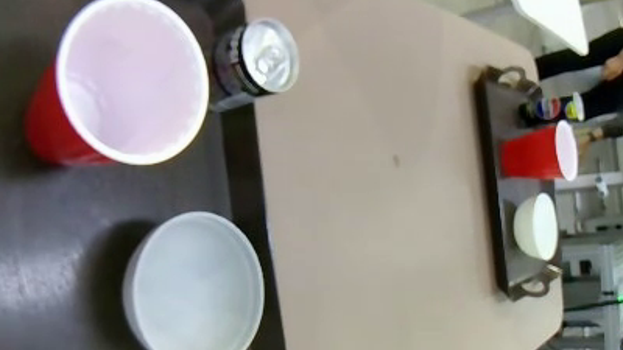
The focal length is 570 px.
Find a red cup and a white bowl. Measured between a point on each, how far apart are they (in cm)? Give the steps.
Red cup: pixel (542, 154), depth ≈ 89.7 cm
White bowl: pixel (536, 221), depth ≈ 92.6 cm
Gap in the image plane ≈ 10.9 cm
Depth gap = 92.6 − 89.7 = 2.9 cm
Distance = √(gap in the image plane² + depth gap²) = √(10.9² + 2.9²) = 11.3 cm
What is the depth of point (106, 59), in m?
0.321
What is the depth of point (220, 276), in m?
0.423
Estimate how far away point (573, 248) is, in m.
2.367
